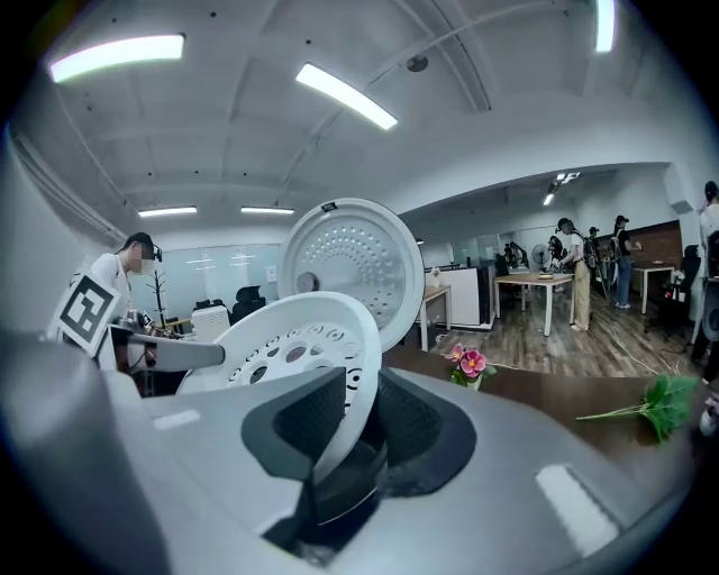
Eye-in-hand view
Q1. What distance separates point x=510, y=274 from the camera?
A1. About 2.89 metres.

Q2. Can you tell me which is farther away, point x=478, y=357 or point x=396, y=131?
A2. Point x=396, y=131.

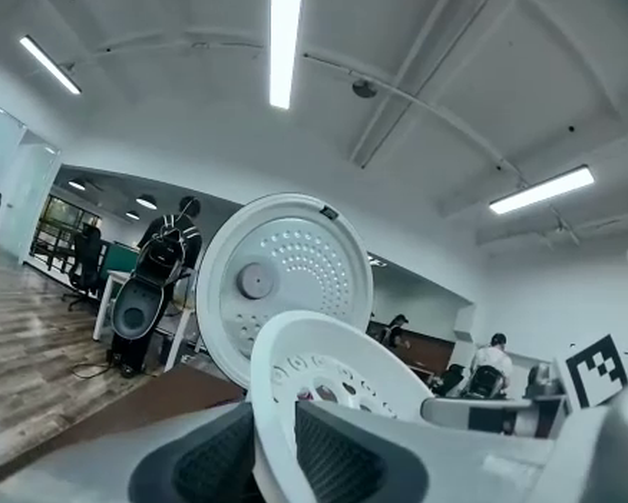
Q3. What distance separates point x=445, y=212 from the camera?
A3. About 3.38 metres.

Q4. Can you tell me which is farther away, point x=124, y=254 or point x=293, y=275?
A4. Point x=124, y=254.

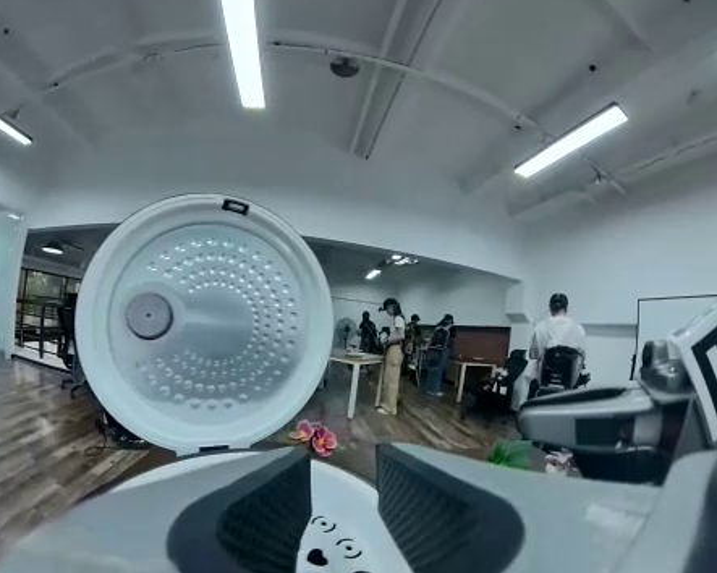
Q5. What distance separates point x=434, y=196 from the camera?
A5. About 3.27 metres.

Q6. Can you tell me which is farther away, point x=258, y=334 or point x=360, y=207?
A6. Point x=360, y=207.

